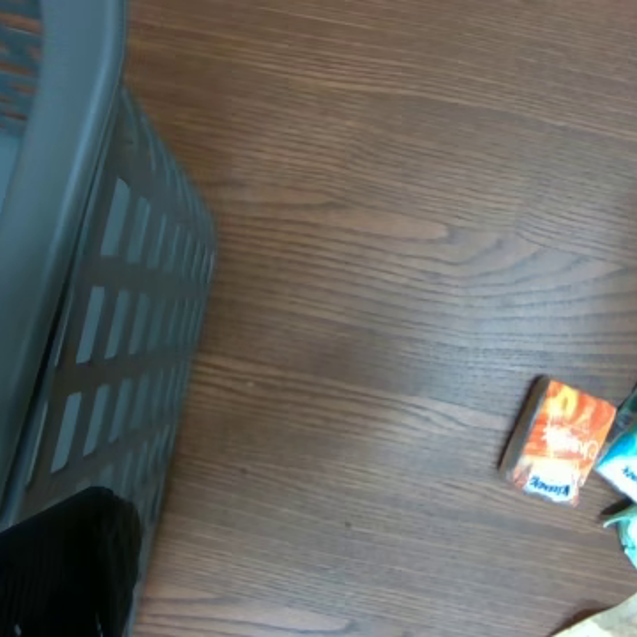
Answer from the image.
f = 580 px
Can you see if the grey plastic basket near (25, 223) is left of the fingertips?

yes

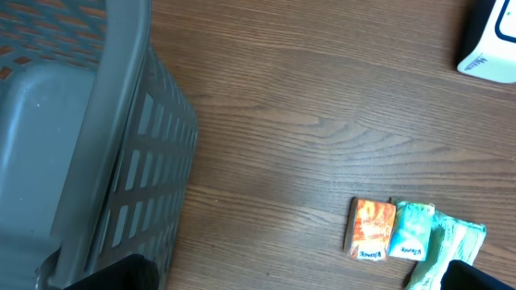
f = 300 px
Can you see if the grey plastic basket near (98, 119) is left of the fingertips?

yes

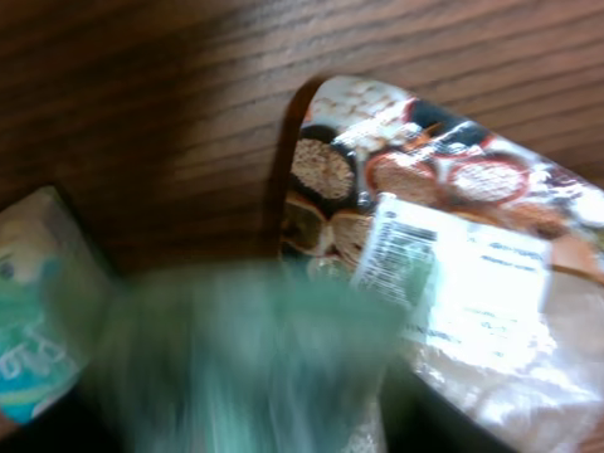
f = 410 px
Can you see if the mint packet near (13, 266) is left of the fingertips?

yes

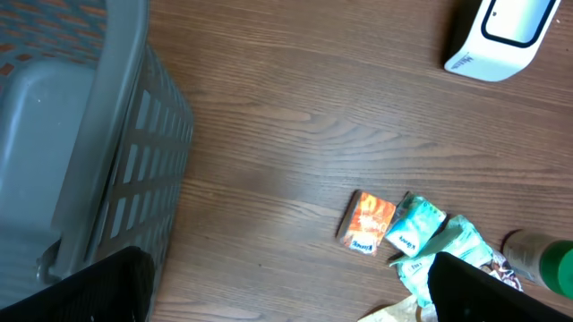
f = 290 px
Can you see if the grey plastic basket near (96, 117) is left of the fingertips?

yes

